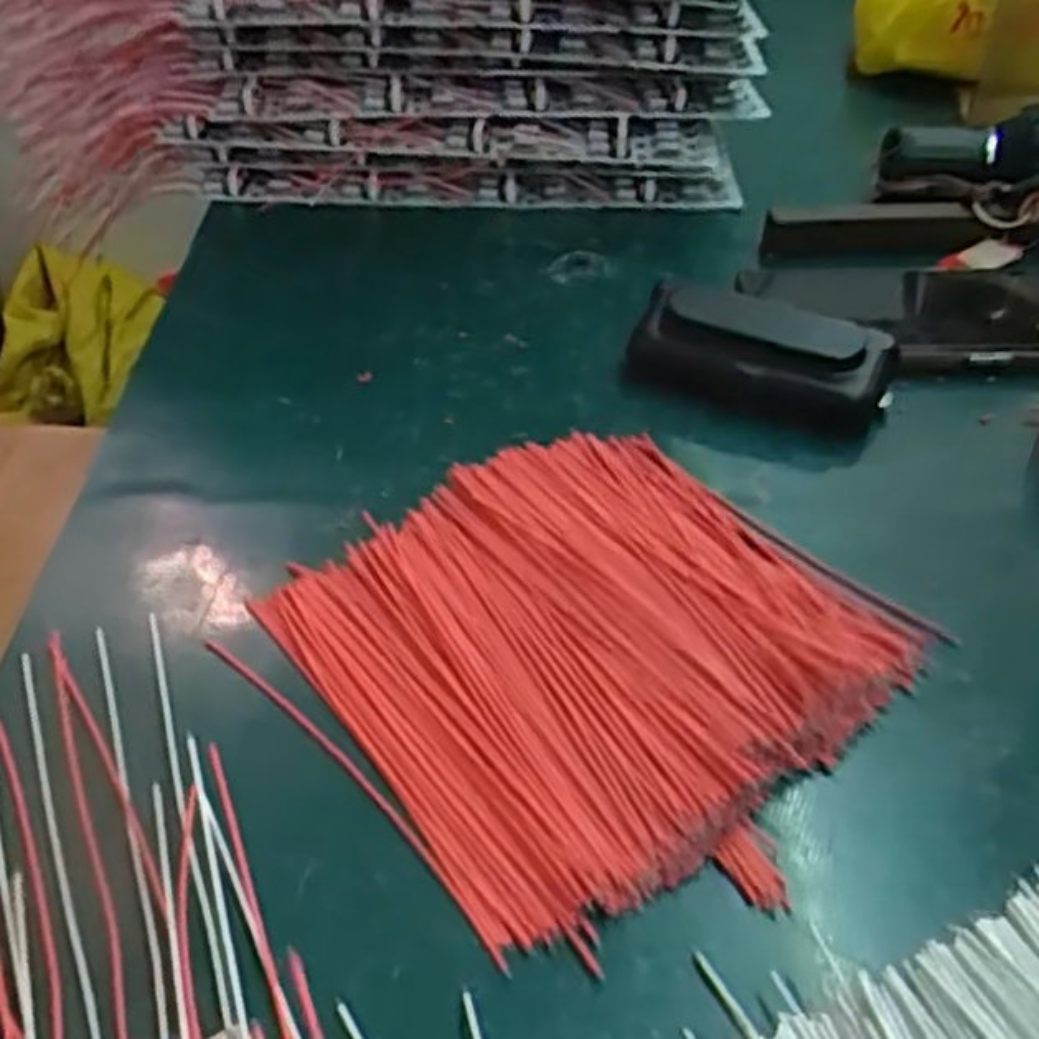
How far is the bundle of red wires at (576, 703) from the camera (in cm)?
33.8
